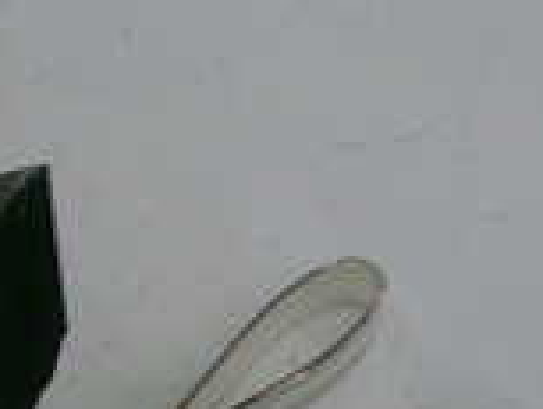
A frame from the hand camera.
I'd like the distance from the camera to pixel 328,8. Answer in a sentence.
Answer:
It's about 300 millimeters away.
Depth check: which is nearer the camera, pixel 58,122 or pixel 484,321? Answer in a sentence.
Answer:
Pixel 484,321 is closer to the camera.
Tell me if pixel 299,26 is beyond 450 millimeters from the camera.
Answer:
No.
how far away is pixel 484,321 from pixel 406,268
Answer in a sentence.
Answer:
The distance is about 25 millimeters.
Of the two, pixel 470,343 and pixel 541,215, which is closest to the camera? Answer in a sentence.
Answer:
Pixel 470,343 is in front.
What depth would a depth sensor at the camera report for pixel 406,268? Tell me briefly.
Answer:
214 millimeters.
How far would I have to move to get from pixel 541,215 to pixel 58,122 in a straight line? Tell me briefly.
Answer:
Straight line: 152 millimeters.
